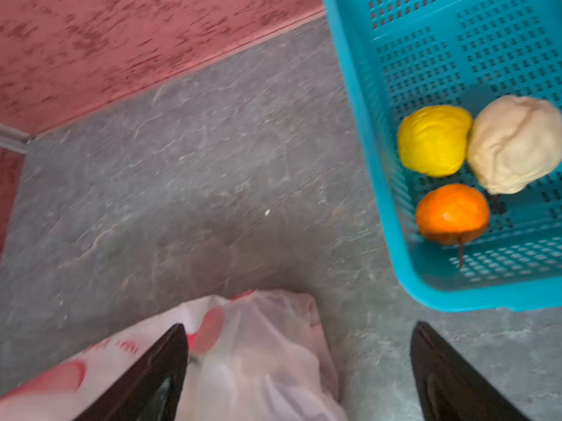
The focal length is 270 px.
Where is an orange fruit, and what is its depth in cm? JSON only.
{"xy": [451, 211], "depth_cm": 23.3}
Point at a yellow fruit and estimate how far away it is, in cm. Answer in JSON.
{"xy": [433, 132], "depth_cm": 24.9}
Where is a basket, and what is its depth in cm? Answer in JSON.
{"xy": [462, 31], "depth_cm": 32.7}
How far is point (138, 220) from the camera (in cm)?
46.0
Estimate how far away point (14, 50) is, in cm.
46.3
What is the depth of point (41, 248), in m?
0.542
